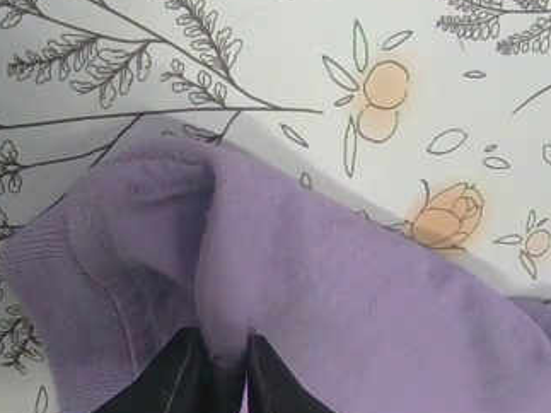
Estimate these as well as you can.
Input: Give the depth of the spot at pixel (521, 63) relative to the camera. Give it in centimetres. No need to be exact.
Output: 15 cm.
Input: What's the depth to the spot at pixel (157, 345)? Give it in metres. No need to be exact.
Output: Roughly 0.15 m from the viewpoint.
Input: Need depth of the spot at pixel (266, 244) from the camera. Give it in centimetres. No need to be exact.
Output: I'd say 14 cm.
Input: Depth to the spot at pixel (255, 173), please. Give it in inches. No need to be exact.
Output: I'd estimate 5 in.
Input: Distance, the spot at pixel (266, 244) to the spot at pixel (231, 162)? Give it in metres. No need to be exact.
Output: roughly 0.02 m
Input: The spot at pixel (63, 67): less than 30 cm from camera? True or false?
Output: true
